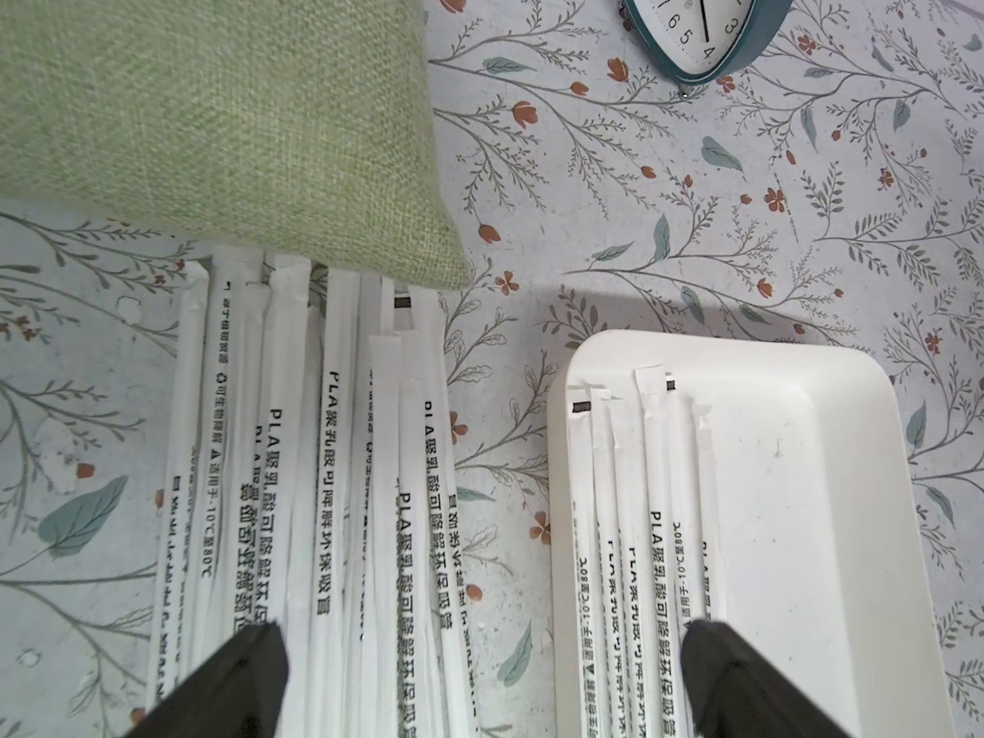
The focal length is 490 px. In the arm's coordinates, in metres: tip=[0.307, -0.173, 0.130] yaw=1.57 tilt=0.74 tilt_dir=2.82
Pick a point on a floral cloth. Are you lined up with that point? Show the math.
Floral cloth: at (788, 206)
Going straight down, the gripper lands at: (421, 568)
Offset right in the picture ≈ 0.223 m
Offset up in the picture ≈ 0.191 m
Picture right, in the arm's axes = (cos(yaw), sin(yaw)) = (cos(1.57), sin(1.57)) = (0.001, 1.000)
Picture up, in the arm's axes = (-sin(yaw), cos(yaw)) = (-1.000, 0.001)
Move = offset right × picture right + offset up × picture up = 0.223 × (0.001, 1.000) + 0.191 × (-1.000, 0.001) = (-0.191, 0.223) m
Goal = tip + move = (0.307, -0.173) + (-0.191, 0.223) = (0.116, 0.050) m
Length of the move = √((-0.191)² + 0.223²) = 0.294 m
Lined up (within 0.02 m)? 0.294 ≥ 0.02, so no
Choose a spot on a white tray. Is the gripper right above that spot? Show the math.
White tray: at (821, 575)
Going straight down, the gripper lands at: (421, 568)
Offset right in the picture ≈ 0.211 m
Offset up in the picture ≈ -0.013 m
Picture right, in the arm's axes = (cos(yaw), sin(yaw)) = (cos(1.57), sin(1.57)) = (0.001, 1.000)
Picture up, in the arm's axes = (-sin(yaw), cos(yaw)) = (-1.000, 0.001)
Move = offset right × picture right + offset up × picture up = 0.211 × (0.001, 1.000) + (-0.013) × (-1.000, 0.001) = (0.013, 0.211) m
Goal = tip + move = (0.307, -0.173) + (0.013, 0.211) = (0.320, 0.038) m
Length of the move = √(0.013² + 0.211²) = 0.211 m
Lined up (within 0.02 m)? 0.211 ≥ 0.02, so no
